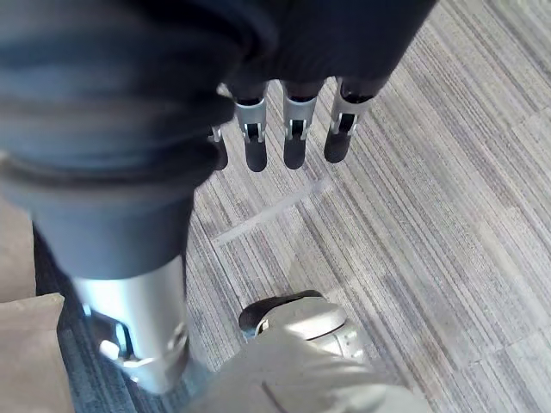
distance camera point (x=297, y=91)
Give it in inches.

~5 inches

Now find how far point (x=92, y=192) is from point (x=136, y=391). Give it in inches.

~24 inches

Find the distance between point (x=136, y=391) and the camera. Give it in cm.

~52 centimetres

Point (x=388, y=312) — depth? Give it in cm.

~48 centimetres

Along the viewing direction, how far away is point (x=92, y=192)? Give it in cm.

~5 centimetres

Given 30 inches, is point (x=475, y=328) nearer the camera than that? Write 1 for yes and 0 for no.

1

